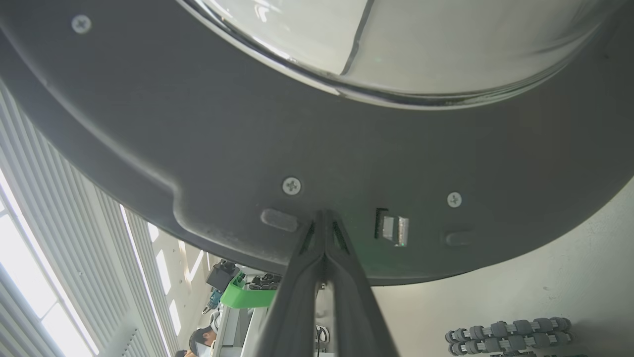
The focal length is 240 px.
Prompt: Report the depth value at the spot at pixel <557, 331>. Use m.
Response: 0.320 meters.

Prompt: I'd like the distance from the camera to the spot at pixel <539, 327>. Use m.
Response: 0.320 meters.

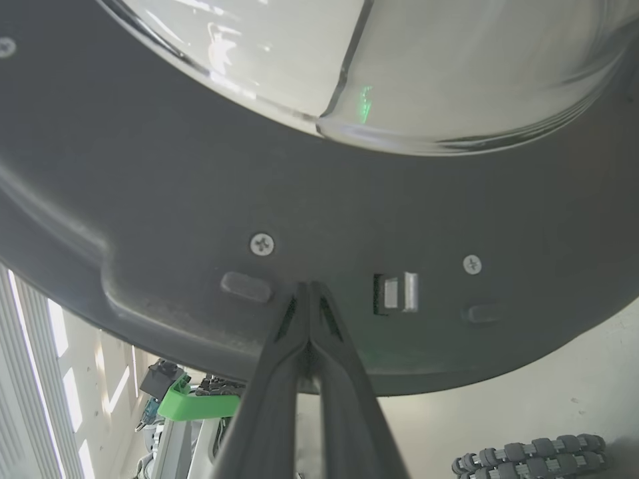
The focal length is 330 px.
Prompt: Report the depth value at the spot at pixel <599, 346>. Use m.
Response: 0.436 meters.

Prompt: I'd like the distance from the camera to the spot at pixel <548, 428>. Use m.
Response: 0.463 meters.

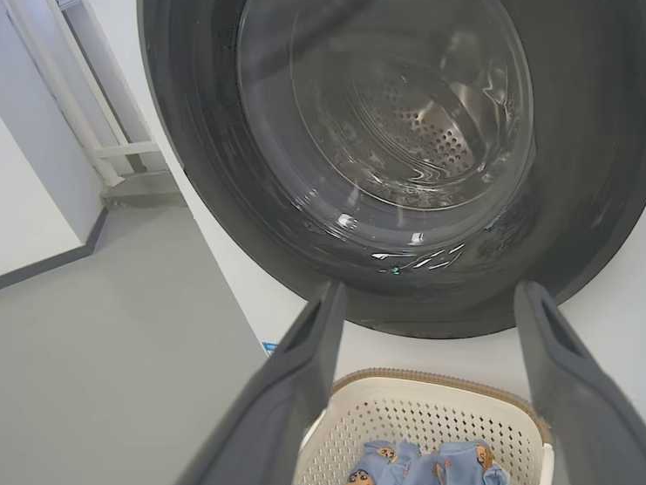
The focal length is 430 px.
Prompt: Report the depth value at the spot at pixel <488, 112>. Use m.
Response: 0.339 meters.

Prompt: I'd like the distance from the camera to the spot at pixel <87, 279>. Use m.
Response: 1.327 meters.

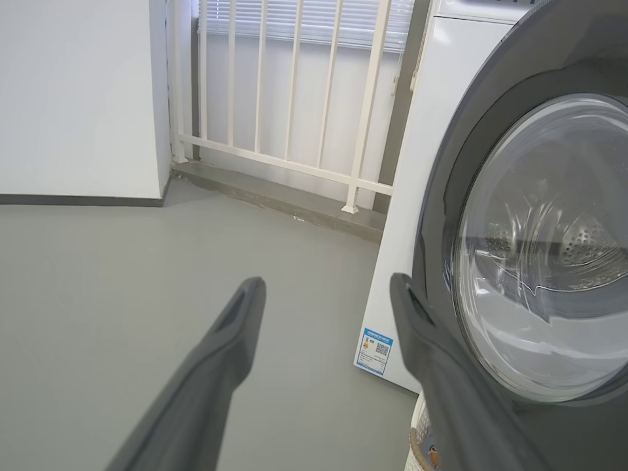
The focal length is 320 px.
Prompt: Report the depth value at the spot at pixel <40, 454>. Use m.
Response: 0.496 meters.

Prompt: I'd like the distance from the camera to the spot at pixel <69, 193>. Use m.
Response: 1.254 meters.

